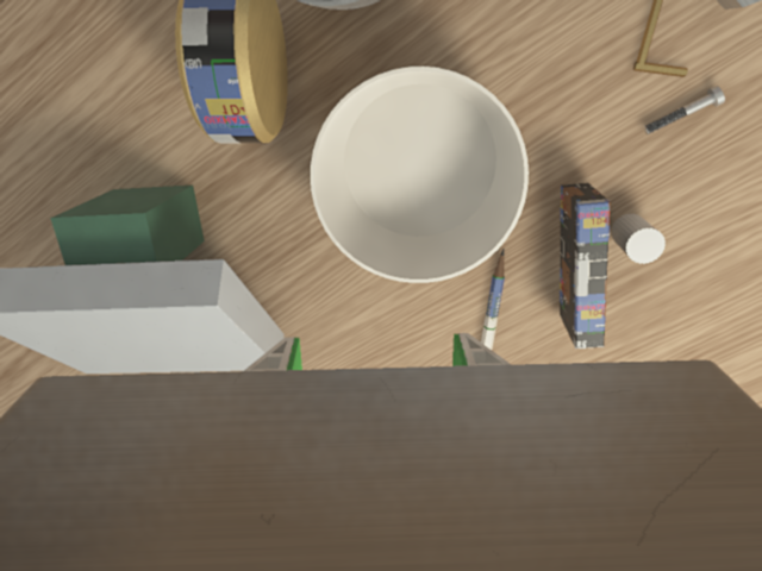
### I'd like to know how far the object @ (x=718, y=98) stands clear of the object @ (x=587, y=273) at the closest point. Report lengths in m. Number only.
0.042

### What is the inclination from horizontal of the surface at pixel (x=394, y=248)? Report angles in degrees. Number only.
74

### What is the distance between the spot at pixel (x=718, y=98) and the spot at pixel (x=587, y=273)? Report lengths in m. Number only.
0.123

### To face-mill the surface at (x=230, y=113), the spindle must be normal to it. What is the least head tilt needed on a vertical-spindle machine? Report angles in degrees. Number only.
33

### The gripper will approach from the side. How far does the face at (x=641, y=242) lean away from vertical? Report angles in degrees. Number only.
90

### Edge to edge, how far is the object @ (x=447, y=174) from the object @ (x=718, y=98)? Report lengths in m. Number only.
0.082

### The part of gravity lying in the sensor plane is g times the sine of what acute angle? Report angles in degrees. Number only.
24

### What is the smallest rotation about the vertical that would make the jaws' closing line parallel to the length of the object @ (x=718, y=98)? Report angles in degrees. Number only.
28

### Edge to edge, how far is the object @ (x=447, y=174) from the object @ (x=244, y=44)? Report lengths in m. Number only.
0.025

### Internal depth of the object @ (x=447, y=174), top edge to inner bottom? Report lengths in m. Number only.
0.052

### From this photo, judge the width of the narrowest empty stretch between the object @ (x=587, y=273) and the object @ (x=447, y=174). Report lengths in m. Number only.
0.032

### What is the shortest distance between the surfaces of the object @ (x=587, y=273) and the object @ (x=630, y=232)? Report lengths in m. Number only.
0.015

